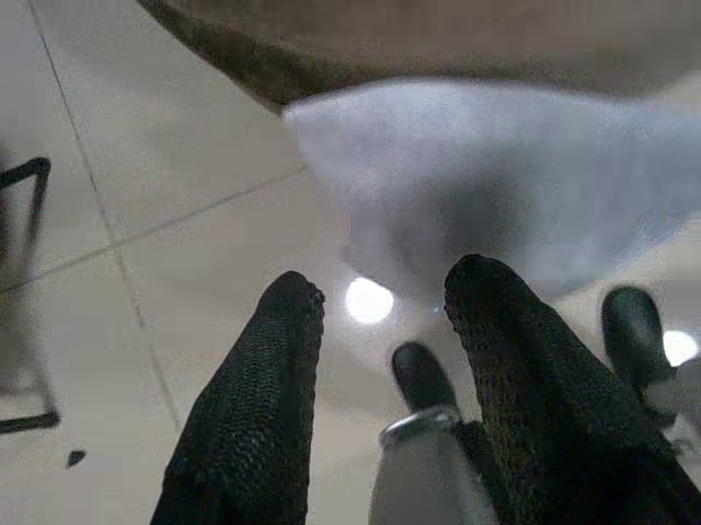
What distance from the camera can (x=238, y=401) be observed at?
0.061 meters

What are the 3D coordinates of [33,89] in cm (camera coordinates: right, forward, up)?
(-59.6, 82.2, 31.9)

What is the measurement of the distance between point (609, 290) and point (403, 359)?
0.315 metres

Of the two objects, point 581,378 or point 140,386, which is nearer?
point 581,378

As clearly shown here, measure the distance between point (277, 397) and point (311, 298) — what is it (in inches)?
1.25

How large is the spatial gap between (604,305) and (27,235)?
0.954 m

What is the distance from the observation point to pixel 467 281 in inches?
3.65

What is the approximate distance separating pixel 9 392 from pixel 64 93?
0.541 meters

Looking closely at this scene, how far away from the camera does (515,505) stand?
6.3 centimetres

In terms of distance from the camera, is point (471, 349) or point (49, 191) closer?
point (471, 349)

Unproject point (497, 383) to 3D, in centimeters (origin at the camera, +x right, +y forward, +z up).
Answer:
(2.4, 7.3, -2.0)

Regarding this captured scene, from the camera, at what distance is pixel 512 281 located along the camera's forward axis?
86 mm

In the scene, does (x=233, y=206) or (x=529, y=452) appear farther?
(x=233, y=206)

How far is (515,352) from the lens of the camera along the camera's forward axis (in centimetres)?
7.1

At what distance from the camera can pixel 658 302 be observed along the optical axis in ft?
2.135

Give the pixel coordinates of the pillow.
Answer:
[492,187]

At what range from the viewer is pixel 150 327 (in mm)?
742

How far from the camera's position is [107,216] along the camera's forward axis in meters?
0.767
